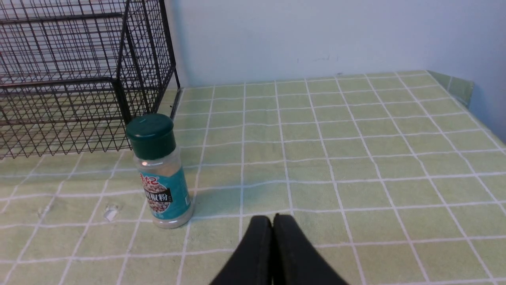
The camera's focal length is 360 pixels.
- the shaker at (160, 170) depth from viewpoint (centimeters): 30
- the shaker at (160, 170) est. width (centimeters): 3
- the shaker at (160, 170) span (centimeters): 11
